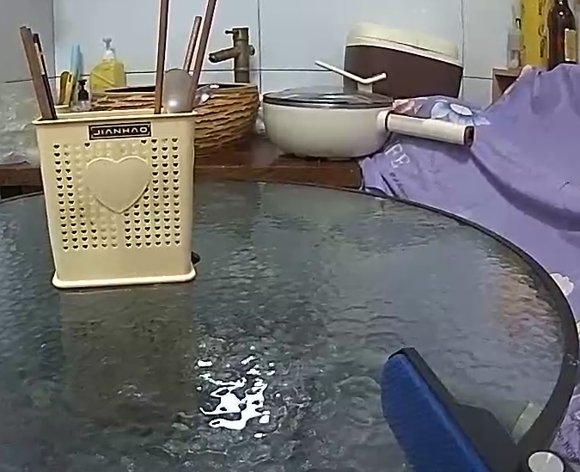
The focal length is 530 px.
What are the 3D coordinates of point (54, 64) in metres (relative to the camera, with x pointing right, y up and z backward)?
(-0.662, 0.496, -1.352)

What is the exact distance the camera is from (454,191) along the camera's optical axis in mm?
956

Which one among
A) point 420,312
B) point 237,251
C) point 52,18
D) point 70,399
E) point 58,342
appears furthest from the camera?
point 52,18

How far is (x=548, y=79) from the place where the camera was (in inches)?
43.25

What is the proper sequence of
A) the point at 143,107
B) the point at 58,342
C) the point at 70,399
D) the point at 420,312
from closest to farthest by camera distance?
the point at 70,399
the point at 58,342
the point at 420,312
the point at 143,107

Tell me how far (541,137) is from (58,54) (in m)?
1.279

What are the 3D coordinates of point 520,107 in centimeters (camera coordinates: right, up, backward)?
(56.8, 29.1, -116.6)

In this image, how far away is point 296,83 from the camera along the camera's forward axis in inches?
56.01

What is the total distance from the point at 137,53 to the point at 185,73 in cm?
103.4

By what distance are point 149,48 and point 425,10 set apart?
2.608 feet

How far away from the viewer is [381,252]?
58.0 cm

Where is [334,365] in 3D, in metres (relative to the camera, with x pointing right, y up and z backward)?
(0.033, -0.090, -0.363)

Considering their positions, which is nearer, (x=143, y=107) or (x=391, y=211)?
(x=391, y=211)

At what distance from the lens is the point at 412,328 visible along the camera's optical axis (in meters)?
0.416

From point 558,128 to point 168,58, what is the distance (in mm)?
1020

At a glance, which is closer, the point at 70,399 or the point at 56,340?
the point at 70,399

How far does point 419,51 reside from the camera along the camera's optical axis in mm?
1184

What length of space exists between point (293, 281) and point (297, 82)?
102.8 cm

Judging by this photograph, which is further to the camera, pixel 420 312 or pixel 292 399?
pixel 420 312

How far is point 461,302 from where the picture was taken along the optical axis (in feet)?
1.512

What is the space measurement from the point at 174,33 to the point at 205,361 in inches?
47.75

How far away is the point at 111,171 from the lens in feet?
1.418

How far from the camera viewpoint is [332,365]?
1.189 ft
